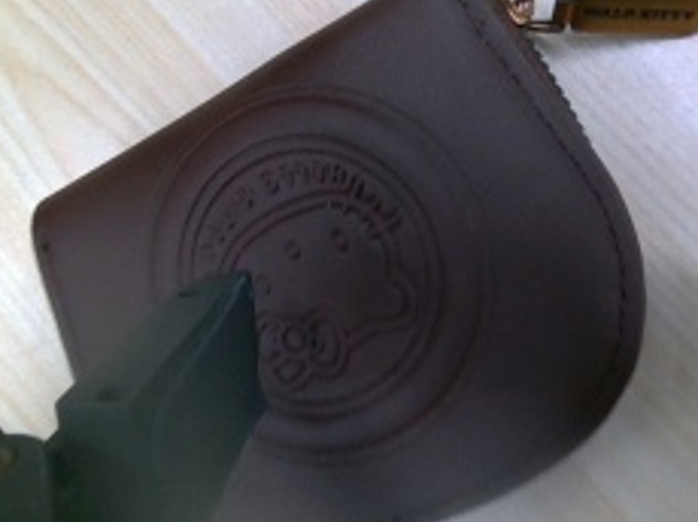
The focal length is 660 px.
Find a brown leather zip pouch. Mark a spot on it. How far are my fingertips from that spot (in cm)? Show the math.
Where the fingertips would meet: pixel (485, 308), depth: about 11.2 cm
Brown leather zip pouch: pixel (386, 177), depth: about 10.9 cm
Ahead = object depth - fingertip depth = 10.9 - 11.2 = -0.3 cm
Right of the fingertips: about -1.6 cm
Down from the fingertips: about -2.2 cm
Total distance = sqrt(ahead^2 + right^2 + down^2) = sqrt((-0.3)^2 + (-1.6)^2 + (-2.2)^2) = 2.7 cm
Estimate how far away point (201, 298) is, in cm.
8.9
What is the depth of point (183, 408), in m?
0.072
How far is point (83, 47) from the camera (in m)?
0.154
